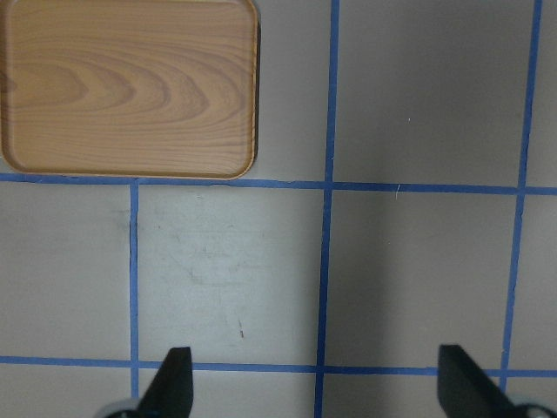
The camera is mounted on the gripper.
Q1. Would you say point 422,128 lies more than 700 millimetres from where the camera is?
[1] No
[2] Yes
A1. [1]

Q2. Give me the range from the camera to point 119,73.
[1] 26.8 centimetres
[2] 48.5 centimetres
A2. [2]

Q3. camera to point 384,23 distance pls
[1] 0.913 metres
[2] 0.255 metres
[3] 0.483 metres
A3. [3]

